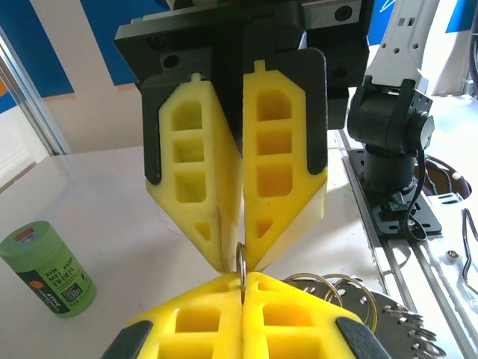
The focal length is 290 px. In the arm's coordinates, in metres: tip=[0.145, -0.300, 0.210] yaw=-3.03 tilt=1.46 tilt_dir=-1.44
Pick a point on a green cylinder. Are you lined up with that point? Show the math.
Green cylinder: pixel (33, 250)
Spot straight below the gripper: (244, 288)
Gap right in the picture ≈ -0.224 m
Gap up in the picture ≈ 0.143 m
Picture right, in the arm's axes = (cos(yaw), sin(yaw)) = (cos(-3.03), sin(-3.03)) = (-0.994, -0.111)
Picture up, in the arm's axes = (-sin(yaw), cos(yaw)) = (0.111, -0.994)
Move = gap right × picture right + gap up × picture up = -0.224 × (-0.994, -0.111) + 0.143 × (0.111, -0.994) = (0.239, -0.117) m
Target = tip + move = (0.145, -0.300) + (0.239, -0.117) = (0.384, -0.417) m
Distance to move = √(0.239² + (-0.117)²) = 0.266 m
Lined up (within 0.02 m)? 0.266 ≥ 0.02, so no
